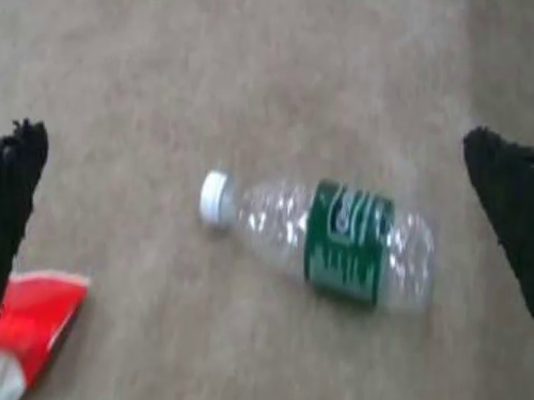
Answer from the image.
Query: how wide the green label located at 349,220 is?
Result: Around 2.1 inches across.
